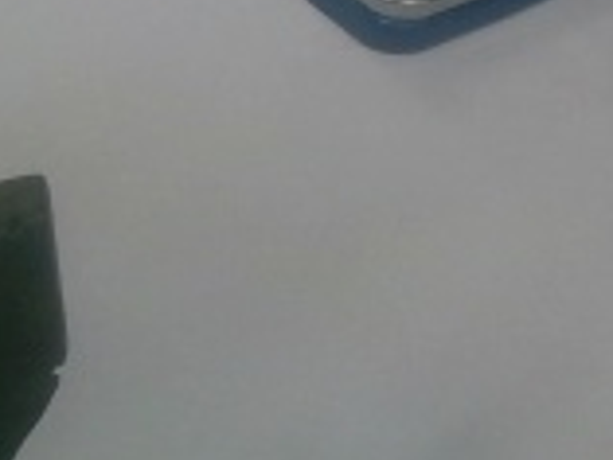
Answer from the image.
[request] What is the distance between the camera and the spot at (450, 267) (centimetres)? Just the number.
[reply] 20.4
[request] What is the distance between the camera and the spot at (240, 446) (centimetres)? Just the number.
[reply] 17.1
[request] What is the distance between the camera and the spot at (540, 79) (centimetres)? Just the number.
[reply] 25.9
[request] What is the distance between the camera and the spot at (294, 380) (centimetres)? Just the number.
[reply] 18.2
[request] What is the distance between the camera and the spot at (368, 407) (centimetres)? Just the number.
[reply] 17.8
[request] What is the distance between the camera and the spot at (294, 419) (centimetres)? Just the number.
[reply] 17.6
